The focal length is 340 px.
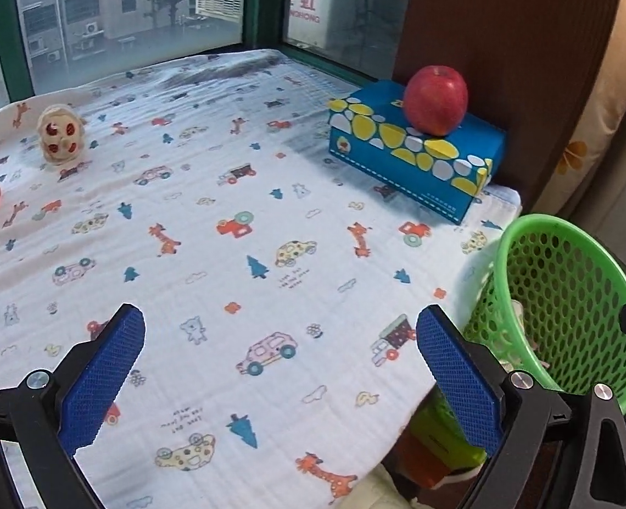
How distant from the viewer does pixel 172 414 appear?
0.233 m

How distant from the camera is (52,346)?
0.242m

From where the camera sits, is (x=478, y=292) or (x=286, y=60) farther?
(x=286, y=60)

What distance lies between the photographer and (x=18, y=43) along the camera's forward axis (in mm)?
347

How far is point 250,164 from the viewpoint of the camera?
1.473 feet

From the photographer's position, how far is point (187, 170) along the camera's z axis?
0.427 meters

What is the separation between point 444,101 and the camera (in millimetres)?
341

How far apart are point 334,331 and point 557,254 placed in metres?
0.342

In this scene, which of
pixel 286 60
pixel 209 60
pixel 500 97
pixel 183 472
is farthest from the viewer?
pixel 286 60

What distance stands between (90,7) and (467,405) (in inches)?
30.96

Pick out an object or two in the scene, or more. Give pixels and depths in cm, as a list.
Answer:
- bed cloth [223, 253]: 34.7 cm
- small round toy [61, 134]: 36.3 cm
- shiny red apple [435, 108]: 34.7 cm
- brown wood panel [508, 0]: 30.8 cm
- blue box [416, 154]: 38.1 cm

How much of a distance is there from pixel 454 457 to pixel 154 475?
0.442 m

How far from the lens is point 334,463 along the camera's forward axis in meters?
0.224

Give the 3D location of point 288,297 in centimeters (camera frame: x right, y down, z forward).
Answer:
(-2.3, 4.1, 32.2)

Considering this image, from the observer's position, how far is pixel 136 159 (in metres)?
0.429

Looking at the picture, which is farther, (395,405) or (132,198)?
(132,198)

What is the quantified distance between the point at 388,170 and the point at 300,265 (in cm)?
18.6

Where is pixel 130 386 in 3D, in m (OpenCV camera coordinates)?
(-0.149, 0.116, 0.240)
